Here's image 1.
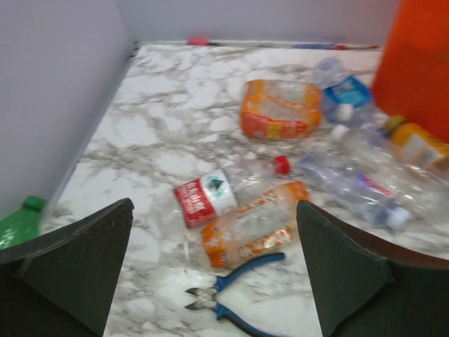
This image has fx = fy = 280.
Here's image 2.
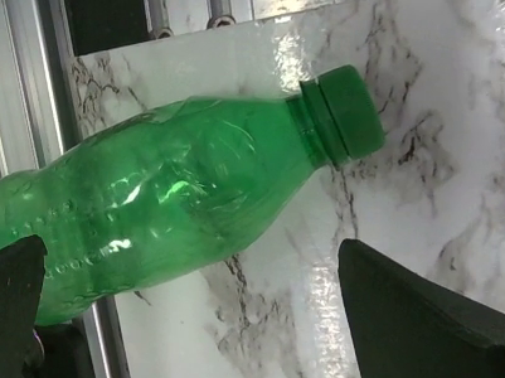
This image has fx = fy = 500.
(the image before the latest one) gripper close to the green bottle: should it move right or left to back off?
Right.
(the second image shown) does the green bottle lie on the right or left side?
Left.
